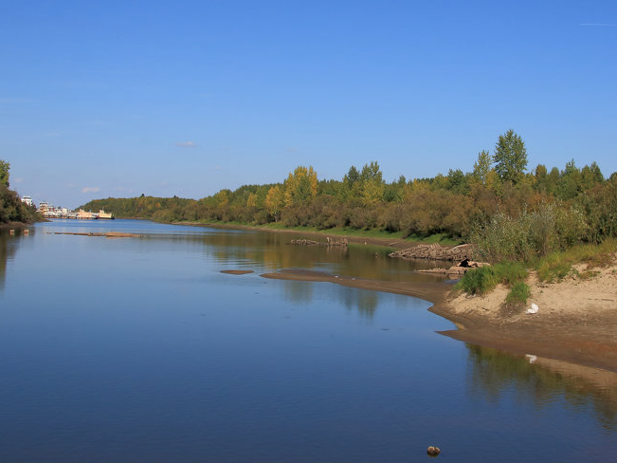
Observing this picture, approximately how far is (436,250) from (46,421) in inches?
2391

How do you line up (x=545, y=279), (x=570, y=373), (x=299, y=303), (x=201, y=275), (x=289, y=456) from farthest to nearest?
(x=201, y=275) → (x=299, y=303) → (x=545, y=279) → (x=570, y=373) → (x=289, y=456)

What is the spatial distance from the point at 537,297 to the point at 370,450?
15.9m

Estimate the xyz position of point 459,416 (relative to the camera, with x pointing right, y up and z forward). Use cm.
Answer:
(368, -450, 1646)

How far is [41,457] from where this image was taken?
1397 centimetres

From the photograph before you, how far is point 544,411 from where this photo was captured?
54.4 feet

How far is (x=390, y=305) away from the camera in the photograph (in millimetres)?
36285

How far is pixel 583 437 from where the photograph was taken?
14.5 meters

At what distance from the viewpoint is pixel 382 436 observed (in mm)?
15052

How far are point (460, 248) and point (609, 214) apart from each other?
111 feet

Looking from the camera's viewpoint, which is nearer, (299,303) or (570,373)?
(570,373)

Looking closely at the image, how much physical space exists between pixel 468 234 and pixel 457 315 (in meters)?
44.1

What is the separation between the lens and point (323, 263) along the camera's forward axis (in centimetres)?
6419

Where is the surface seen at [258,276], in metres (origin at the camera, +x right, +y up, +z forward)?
(-3.54, -3.26, 50.54)

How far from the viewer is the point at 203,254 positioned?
74.9 metres

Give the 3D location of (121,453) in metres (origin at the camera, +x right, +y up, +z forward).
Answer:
(-3.63, -4.35, 14.15)

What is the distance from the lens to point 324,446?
14.5 m

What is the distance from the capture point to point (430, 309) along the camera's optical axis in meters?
34.5

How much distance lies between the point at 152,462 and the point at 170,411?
11.4ft

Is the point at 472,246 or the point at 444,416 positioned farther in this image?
the point at 472,246

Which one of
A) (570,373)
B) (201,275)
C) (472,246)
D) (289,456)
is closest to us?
(289,456)

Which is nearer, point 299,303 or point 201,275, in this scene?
point 299,303

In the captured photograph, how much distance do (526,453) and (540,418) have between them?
2.51 meters
